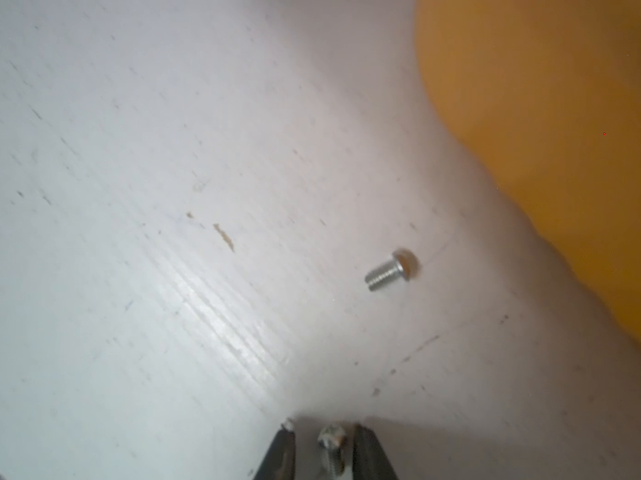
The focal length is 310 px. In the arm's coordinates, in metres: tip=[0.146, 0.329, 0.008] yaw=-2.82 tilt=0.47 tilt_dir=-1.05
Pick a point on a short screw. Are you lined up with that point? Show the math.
Short screw: pixel (330, 440)
Going straight down, the gripper lands at: (318, 445)
Gap right in the picture ≈ 0.004 m
Gap up in the picture ≈ 0.002 m
Picture right, in the arm's axes = (cos(yaw), sin(yaw)) = (cos(-2.82), sin(-2.82)) = (-0.949, -0.316)
Picture up, in the arm's axes = (-sin(yaw), cos(yaw)) = (0.316, -0.949)
Move = gap right × picture right + gap up × picture up = 0.004 × (-0.949, -0.316) + 0.002 × (0.316, -0.949) = (-0.003, -0.003) m
Target = tip + move = (0.146, 0.329) + (-0.003, -0.003) = (0.143, 0.326) m
Distance to move = √((-0.003)² + (-0.003)²) = 0.004 m
Lined up (within 0.02 m)? 0.004 < 0.02, so yes
